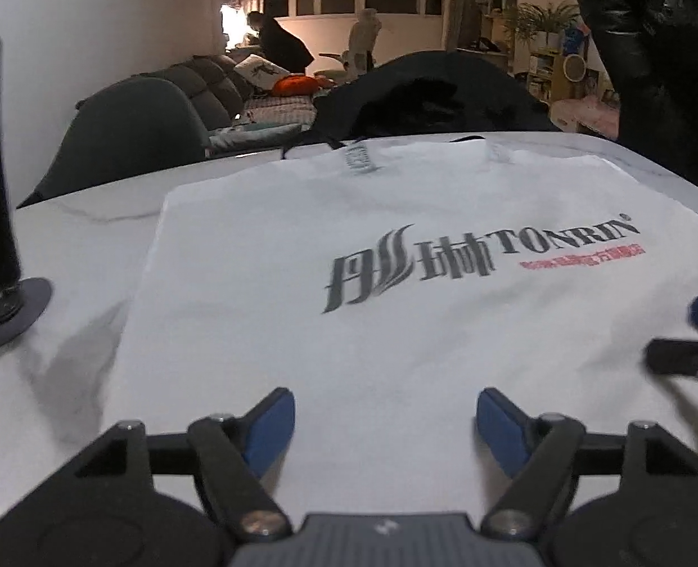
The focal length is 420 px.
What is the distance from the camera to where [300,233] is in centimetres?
28.2

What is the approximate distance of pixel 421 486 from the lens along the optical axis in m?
0.129

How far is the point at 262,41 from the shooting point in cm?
330.7

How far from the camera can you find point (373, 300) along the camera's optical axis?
0.217 meters

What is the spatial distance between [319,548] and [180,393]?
138mm

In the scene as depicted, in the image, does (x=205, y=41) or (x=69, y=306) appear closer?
(x=69, y=306)

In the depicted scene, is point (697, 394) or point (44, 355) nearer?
point (697, 394)

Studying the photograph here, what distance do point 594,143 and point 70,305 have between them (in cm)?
63.2

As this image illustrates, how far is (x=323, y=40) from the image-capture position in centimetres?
409.9

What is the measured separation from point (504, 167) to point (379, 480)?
0.326 m

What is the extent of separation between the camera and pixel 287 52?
3.386 m

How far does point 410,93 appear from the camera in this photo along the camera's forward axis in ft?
2.416

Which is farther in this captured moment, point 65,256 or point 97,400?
point 65,256

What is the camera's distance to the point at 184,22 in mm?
2215

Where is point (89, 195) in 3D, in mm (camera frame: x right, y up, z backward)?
(-295, 101, -400)

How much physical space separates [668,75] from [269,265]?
0.803m

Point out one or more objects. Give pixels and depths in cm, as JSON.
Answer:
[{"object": "white TONRIN shopping bag", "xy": [405, 272], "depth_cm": 23.7}, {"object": "glossy white marbled bench", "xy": [67, 226], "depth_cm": 33.6}]

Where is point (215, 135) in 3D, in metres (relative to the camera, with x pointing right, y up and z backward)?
(-0.393, 0.428, -1.125)
